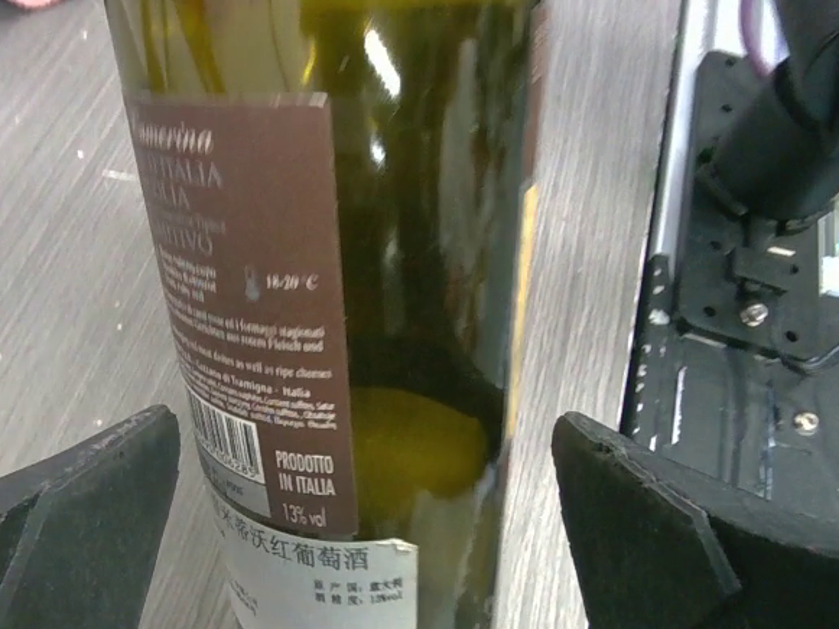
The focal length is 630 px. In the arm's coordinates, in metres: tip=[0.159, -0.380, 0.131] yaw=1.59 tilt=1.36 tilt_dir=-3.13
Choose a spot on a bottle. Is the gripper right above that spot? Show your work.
Bottle: pixel (327, 111)
Spot straight below the gripper: (364, 425)
Error right in the image ≈ -0.009 m
Error up in the image ≈ 0.011 m
Image right, in the arm's axes = (cos(yaw), sin(yaw)) = (cos(1.59), sin(1.59)) = (-0.019, 1.000)
Image up, in the arm's axes = (-sin(yaw), cos(yaw)) = (-1.000, -0.019)
Move = error right × image right + error up × image up = -0.009 × (-0.019, 1.000) + 0.011 × (-1.000, -0.019) = (-0.011, -0.009) m
Target = tip + move = (0.159, -0.380) + (-0.011, -0.009) = (0.148, -0.389) m
Length of the move = √((-0.011)² + (-0.009)²) = 0.014 m
Lined up (within 0.02 m)? 0.014 < 0.02, so yes
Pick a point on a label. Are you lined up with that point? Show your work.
Label: pixel (233, 155)
Spot straight below the gripper: (364, 425)
Error right in the image ≈ -0.022 m
Error up in the image ≈ 0.009 m
Image right, in the arm's axes = (cos(yaw), sin(yaw)) = (cos(1.59), sin(1.59)) = (-0.019, 1.000)
Image up, in the arm's axes = (-sin(yaw), cos(yaw)) = (-1.000, -0.019)
Move = error right × image right + error up × image up = -0.022 × (-0.019, 1.000) + 0.009 × (-1.000, -0.019) = (-0.009, -0.022) m
Target = tip + move = (0.159, -0.380) + (-0.009, -0.022) = (0.150, -0.402) m
Length of the move = √((-0.009)² + (-0.022)²) = 0.024 m
Lined up (within 0.02 m)? 0.024 ≥ 0.02, so no
